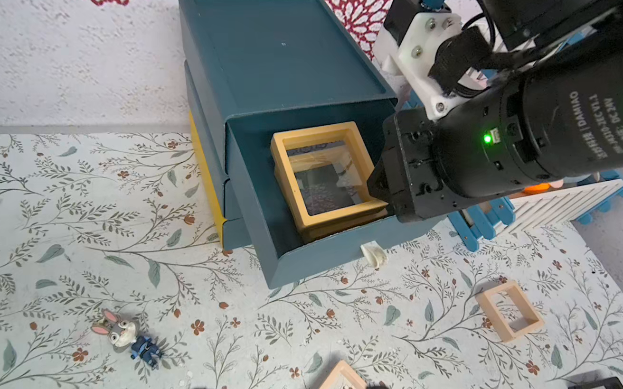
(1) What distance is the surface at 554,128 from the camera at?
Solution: ~15.6 cm
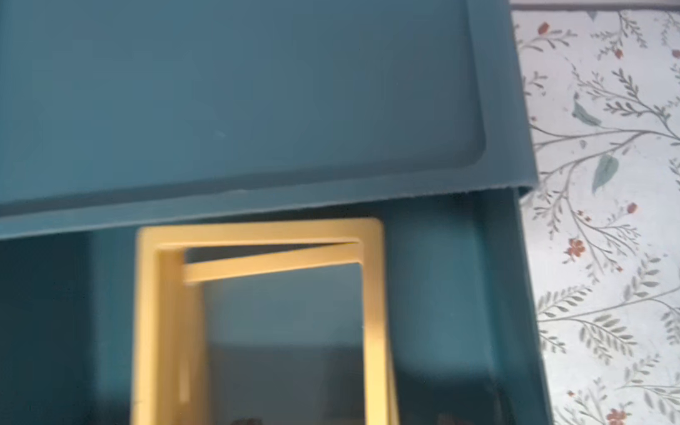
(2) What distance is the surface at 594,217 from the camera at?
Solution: ~32.0 cm
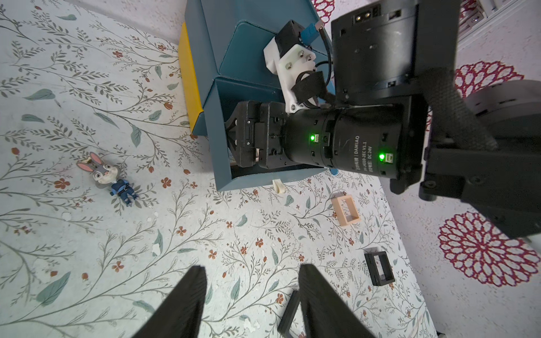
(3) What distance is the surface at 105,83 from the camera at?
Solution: ~32.2 cm
